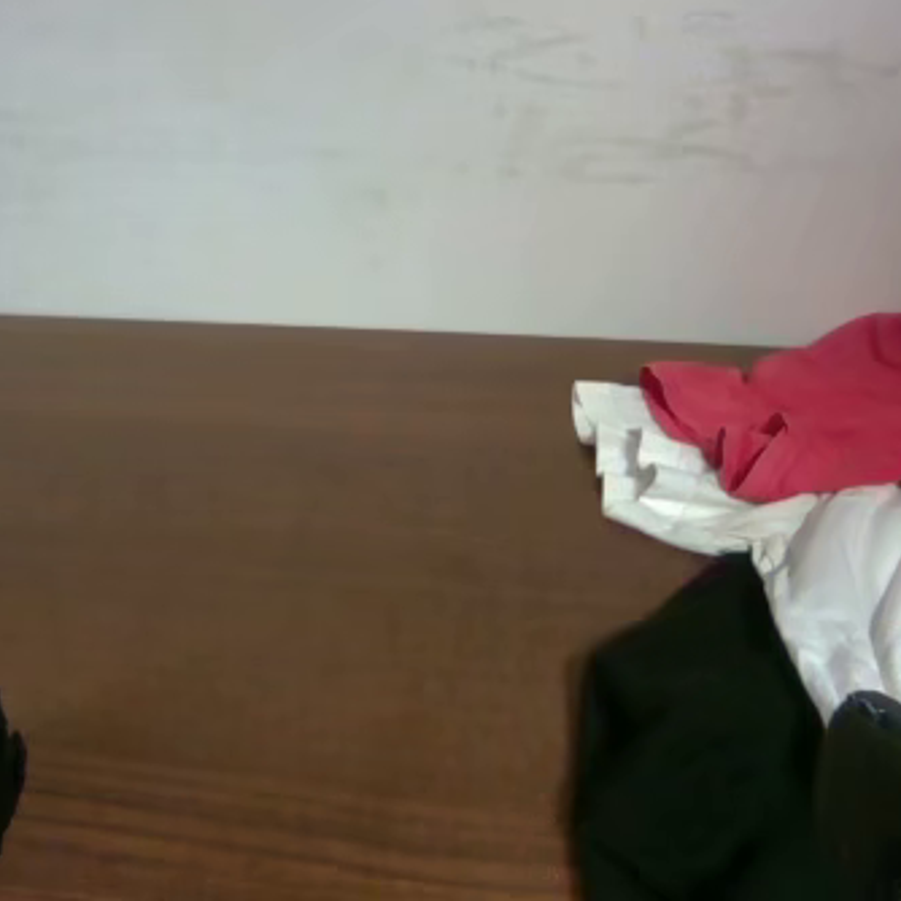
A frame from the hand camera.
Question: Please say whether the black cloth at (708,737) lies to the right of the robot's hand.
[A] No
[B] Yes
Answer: [B]

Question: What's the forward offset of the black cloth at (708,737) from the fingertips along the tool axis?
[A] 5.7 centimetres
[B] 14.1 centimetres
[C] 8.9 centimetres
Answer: [B]

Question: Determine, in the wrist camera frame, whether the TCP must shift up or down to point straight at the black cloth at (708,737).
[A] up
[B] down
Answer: [B]

